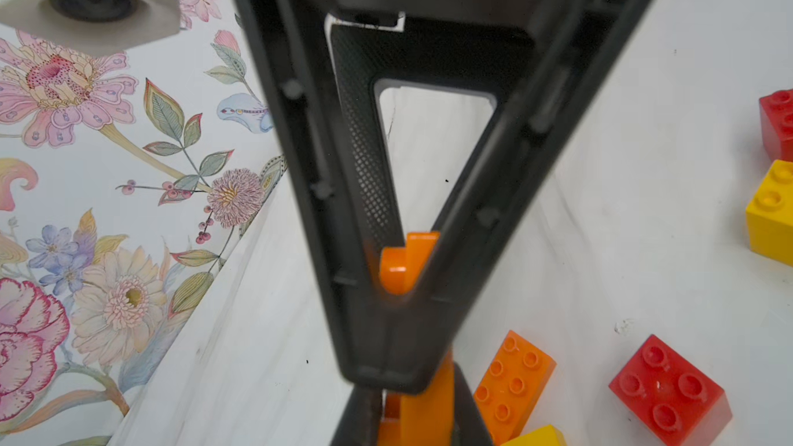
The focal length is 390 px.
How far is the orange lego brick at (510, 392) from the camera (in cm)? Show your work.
Physical size ≈ 3.3 cm
Endpoints: (483, 377), (534, 405)
Size in pixels = √((534 - 483)² + (405 - 377)²) = 58 px
Depth = focal length × physical size / size in pixels = 390 × 3.3 / 58 = 22.2 cm
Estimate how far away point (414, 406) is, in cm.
6.9
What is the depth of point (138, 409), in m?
0.473
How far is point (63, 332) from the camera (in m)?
0.472
